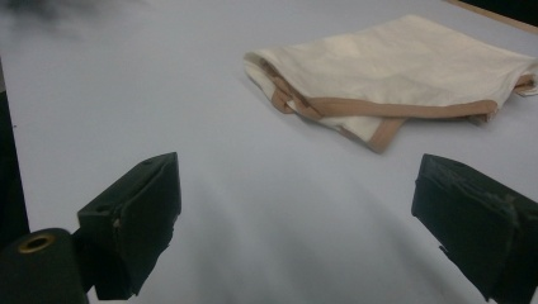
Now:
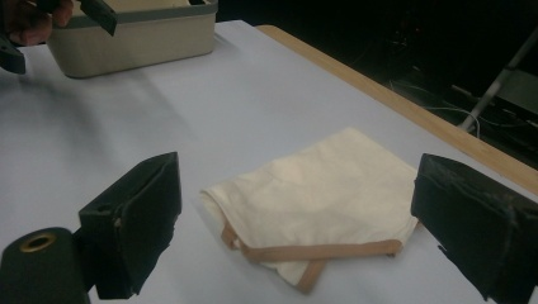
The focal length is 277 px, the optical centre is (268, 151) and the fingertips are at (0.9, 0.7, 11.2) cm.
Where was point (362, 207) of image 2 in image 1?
[437, 77]
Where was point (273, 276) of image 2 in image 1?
[337, 136]
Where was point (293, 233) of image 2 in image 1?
[360, 91]
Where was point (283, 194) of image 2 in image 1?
[340, 64]
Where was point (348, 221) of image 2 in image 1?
[423, 86]
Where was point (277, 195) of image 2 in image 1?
[333, 64]
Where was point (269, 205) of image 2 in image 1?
[326, 71]
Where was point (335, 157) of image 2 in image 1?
[396, 38]
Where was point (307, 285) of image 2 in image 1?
[382, 143]
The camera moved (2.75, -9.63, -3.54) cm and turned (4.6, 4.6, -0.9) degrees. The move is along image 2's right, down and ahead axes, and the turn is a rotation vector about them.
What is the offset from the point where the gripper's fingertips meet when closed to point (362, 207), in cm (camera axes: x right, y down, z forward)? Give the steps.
In image 1: (437, 77)
Lens distortion: small
With the camera's turn undone = (437, 77) rotated by (-4.6, -4.6, 0.9) degrees = (406, 105)
Disparity in y = 105 - 207 = -102 px
Pixels from centre = 105 - 151 = -46 px
Depth = (focal length * move down - pixels from centre * move ahead) / disparity = (277 * (-9.63) - (-46) * (-3.54)) / (-102) = (-2667.51 - 162.84) / (-102) = -2830.35 / (-102) = 27.7 cm
Right of the camera = (x - centre x) * depth / focal length = (362 - 268) * 27.7 / 277 = 9.4 cm
Down from the camera = (y - centre y) * depth / focal length = (207 - 151) * 27.7 / 277 = 5.6 cm
From the fingertips = (right, down, depth) - fingertips = (9.4, 5.6, 27.7) - (0.9, 0.7, 11.2) = (8.5, 4.9, 16.5) cm
Would the fingertips close on that exact spot? no
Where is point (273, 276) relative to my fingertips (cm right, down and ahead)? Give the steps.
In image 1: (337, 136)
Lens distortion: small
With the camera's turn undone = (337, 136) rotated by (-4.6, -4.6, 0.9) degrees = (314, 159)
Disparity in y = 159 - 276 = -117 px
Pixels from centre = 159 - 151 = 8 px
Depth = (focal length * move down - pixels from centre * move ahead) / disparity = (277 * (-9.63) - 8 * (-3.54)) / (-117) = (-2667.51 - (-28.32)) / (-117) = -2639.19 / (-117) = 22.6 cm
Right of the camera = (x - centre x) * depth / focal length = (273 - 268) * 22.6 / 277 = 0.4 cm
Down from the camera = (y - centre y) * depth / focal length = (276 - 151) * 22.6 / 277 = 10.2 cm
From the fingertips = (right, down, depth) - fingertips = (0.4, 10.2, 22.6) - (0.9, 0.7, 11.2) = (-0.5, 9.5, 11.4) cm
Would the fingertips close on that exact spot? no
